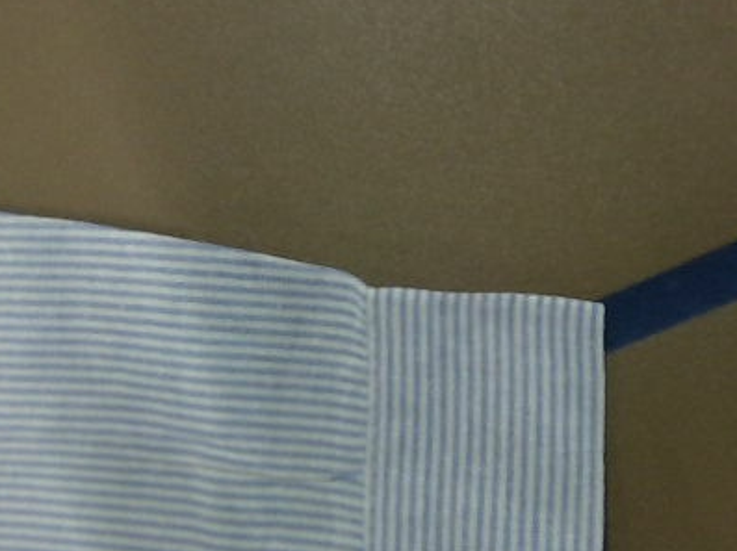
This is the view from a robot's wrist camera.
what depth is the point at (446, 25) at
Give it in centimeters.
17.1 cm, roughly.
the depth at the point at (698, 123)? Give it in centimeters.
That's 15.6 cm.
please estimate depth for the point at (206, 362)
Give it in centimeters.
That's 17.3 cm.
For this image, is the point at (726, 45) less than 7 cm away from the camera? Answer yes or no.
No.
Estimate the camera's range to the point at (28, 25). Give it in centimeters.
Somewhere near 19.5 cm.
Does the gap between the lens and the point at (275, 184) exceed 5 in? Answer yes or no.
Yes.
